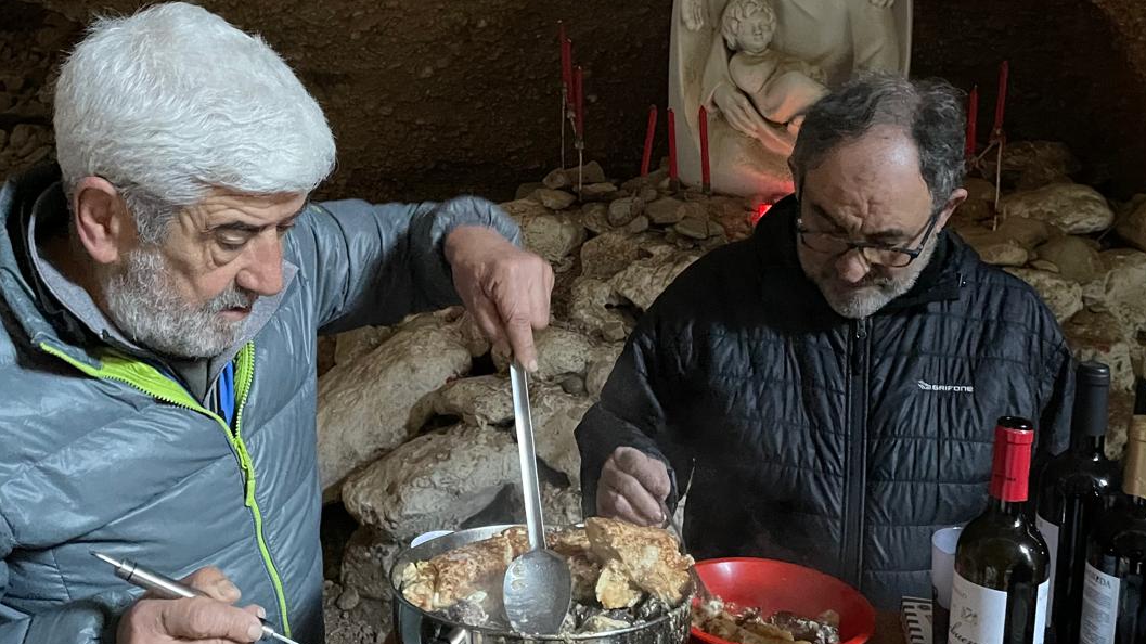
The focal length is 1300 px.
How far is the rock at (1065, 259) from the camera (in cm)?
402.0
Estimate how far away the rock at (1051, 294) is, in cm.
390.8
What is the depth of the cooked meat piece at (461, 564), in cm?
151.9
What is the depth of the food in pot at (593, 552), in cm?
150.9
